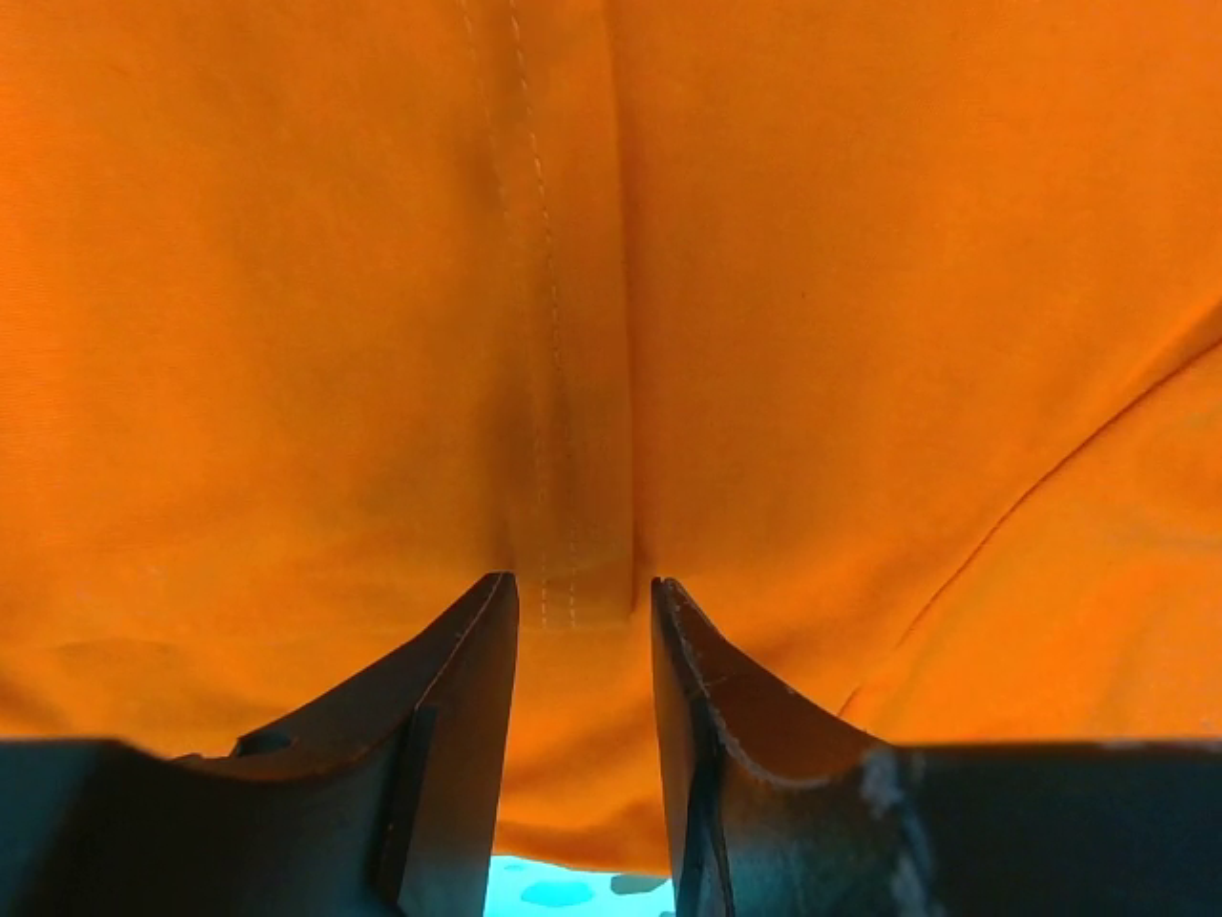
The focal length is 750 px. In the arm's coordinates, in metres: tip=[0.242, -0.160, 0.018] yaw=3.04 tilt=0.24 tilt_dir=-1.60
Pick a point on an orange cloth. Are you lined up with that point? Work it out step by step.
Orange cloth: at (808, 310)
Where the gripper would land: (584, 560)
Gap right in the image ≈ 0.039 m
Gap up in the image ≈ 0.054 m
Image right, in the arm's axes = (cos(yaw), sin(yaw)) = (cos(3.04), sin(3.04)) = (-0.995, 0.101)
Image up, in the arm's axes = (-sin(yaw), cos(yaw)) = (-0.101, -0.995)
Move = gap right × image right + gap up × image up = 0.039 × (-0.995, 0.101) + 0.054 × (-0.101, -0.995) = (-0.044, -0.050) m
Target = tip + move = (0.242, -0.160) + (-0.044, -0.050) = (0.198, -0.210) m
Length of the move = √((-0.044)² + (-0.050)²) = 0.067 m
Lined up (within 0.02 m)? 0.067 ≥ 0.02, so no
